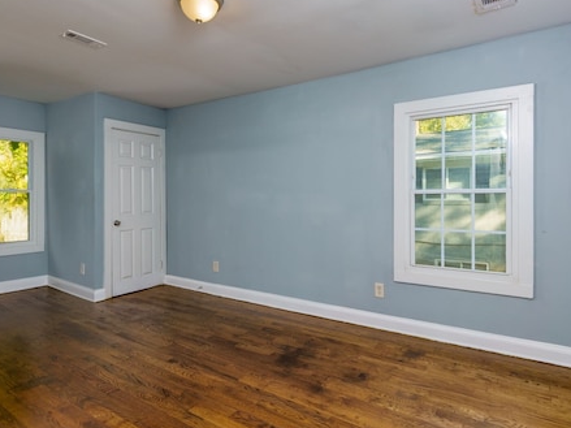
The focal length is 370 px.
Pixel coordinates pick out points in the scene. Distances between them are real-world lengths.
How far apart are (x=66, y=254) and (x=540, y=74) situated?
5.32 m

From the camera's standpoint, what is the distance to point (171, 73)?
143 inches

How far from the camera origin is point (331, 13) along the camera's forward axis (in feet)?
8.19

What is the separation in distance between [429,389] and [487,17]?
8.28 feet

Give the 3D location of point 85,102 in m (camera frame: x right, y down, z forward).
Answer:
(-2.46, -1.37, 4.36)

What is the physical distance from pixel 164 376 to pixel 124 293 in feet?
7.88

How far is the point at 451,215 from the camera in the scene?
10.7 feet

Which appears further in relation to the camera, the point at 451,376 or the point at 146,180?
the point at 146,180

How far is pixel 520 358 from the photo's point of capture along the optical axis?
2.95 metres

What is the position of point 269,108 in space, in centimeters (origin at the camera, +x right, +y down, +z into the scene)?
(-19, -122, 423)

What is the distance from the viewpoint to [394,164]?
11.2 feet

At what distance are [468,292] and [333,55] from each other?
229cm

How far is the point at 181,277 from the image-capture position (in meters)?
5.04

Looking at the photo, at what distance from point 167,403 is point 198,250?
109 inches

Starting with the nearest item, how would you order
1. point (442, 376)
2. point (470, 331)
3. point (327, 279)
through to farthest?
point (442, 376) < point (470, 331) < point (327, 279)

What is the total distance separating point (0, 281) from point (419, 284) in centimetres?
485

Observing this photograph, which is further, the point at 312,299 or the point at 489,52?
the point at 312,299

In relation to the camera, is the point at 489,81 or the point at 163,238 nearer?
the point at 489,81

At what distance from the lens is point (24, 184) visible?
4.73m

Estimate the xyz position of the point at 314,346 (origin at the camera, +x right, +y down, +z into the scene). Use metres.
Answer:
(0.23, 1.09, 3.15)

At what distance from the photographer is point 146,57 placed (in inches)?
126

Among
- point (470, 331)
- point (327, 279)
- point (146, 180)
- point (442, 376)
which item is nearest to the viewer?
point (442, 376)

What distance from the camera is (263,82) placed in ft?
13.0
